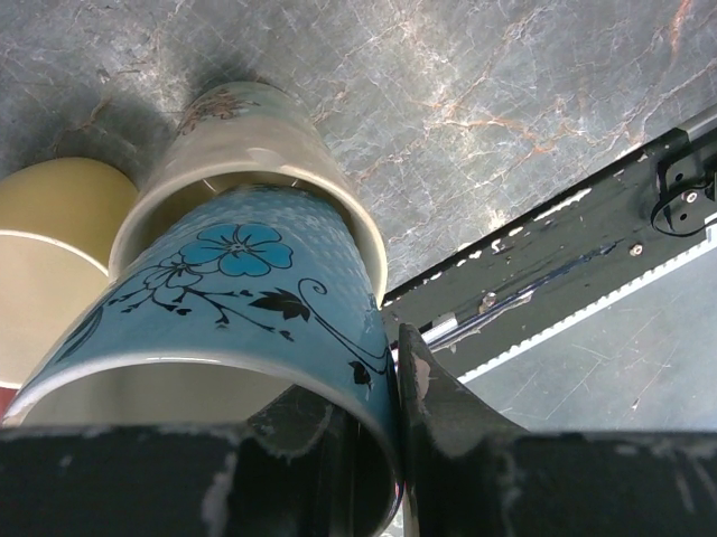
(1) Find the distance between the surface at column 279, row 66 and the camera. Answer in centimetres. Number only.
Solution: 25.9
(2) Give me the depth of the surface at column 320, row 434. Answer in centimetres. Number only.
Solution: 6.9
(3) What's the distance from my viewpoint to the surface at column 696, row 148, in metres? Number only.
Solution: 0.332
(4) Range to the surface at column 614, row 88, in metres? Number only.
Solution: 0.302
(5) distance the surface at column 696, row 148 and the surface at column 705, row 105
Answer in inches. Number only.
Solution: 1.1
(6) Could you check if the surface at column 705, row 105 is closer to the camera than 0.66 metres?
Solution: yes
